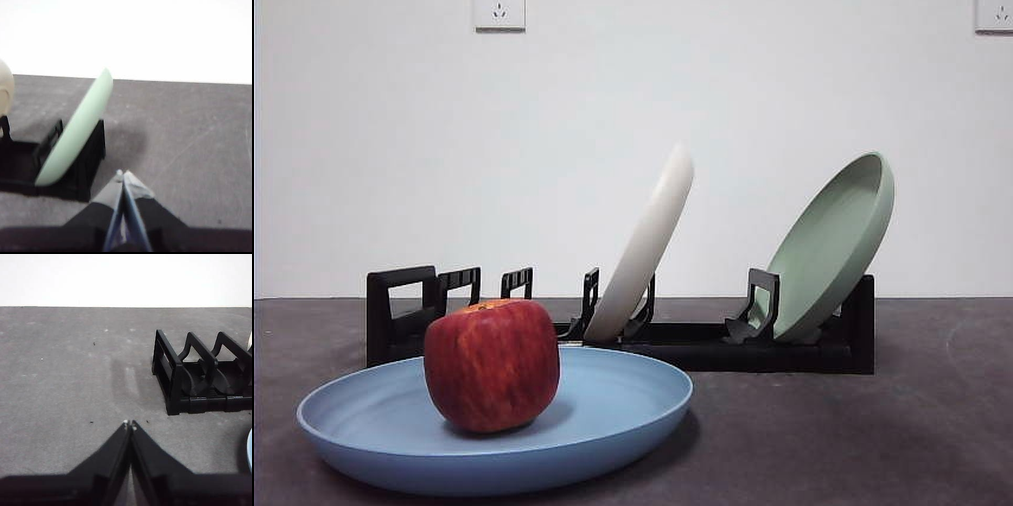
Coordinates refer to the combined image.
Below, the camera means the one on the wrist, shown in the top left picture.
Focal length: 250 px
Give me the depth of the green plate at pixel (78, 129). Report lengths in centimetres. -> Looks like 27.5 centimetres.
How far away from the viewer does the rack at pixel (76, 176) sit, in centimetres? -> Close to 34.4 centimetres.
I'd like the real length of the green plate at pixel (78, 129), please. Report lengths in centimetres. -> I'd put the green plate at pixel (78, 129) at 16.6 centimetres.
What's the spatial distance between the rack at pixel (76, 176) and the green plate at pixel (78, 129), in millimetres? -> About 96 millimetres.
